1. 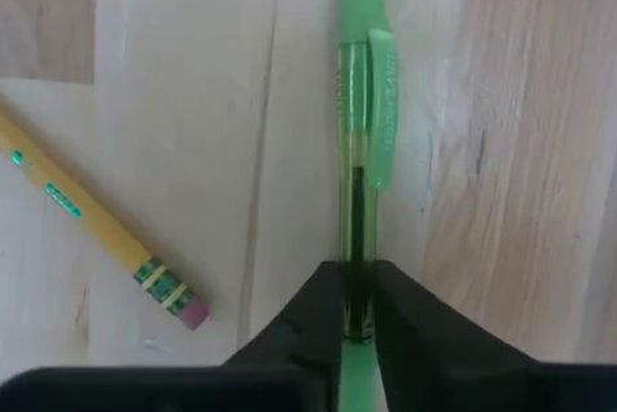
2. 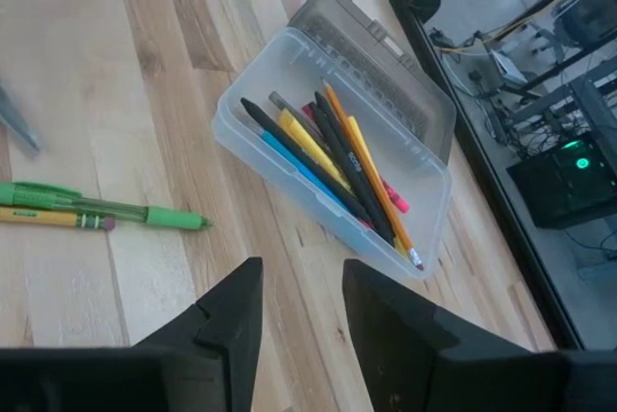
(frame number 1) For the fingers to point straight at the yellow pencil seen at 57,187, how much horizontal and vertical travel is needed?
left by 2.8 inches and up by 1.0 inches

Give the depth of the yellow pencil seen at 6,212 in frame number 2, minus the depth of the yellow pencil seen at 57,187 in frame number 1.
3.6 inches

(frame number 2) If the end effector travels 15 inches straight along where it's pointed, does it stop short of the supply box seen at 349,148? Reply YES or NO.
NO

